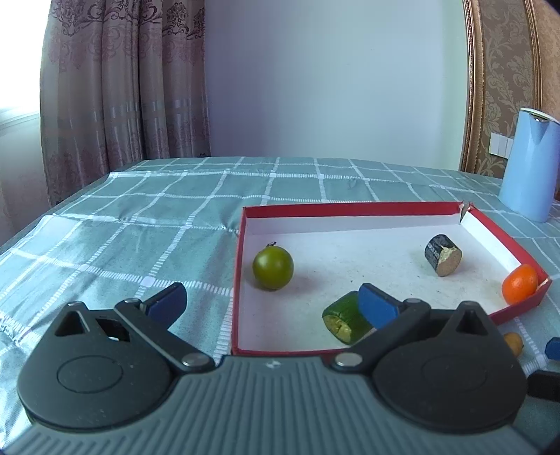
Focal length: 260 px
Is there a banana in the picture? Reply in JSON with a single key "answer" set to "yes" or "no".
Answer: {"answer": "no"}
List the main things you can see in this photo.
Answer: Curtain, checked cloth, red-rimmed tray, round green fruit, dark green object, small black-and-tan object, orange fruit, blue jug, gripper fingers
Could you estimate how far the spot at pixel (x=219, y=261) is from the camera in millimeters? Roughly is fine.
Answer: 254
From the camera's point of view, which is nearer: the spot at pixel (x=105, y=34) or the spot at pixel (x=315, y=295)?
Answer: spot at pixel (x=315, y=295)
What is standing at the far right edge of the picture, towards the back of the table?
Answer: It is a blue jug or pitcher with a pale rim.
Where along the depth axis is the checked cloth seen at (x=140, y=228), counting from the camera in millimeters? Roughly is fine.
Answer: 313
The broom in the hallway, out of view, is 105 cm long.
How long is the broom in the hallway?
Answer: 105 cm
